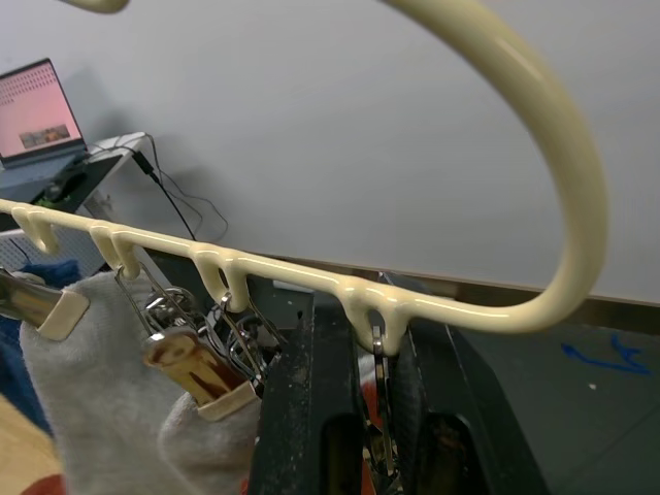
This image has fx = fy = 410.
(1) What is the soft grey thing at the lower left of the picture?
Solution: a piece of fabric
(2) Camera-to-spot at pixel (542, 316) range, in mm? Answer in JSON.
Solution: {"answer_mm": 65}
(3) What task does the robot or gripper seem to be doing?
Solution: handling a hanging rack with clips
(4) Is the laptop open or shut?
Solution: The laptop is open with its screen on.
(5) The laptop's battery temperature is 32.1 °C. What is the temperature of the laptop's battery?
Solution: 32.1 °C
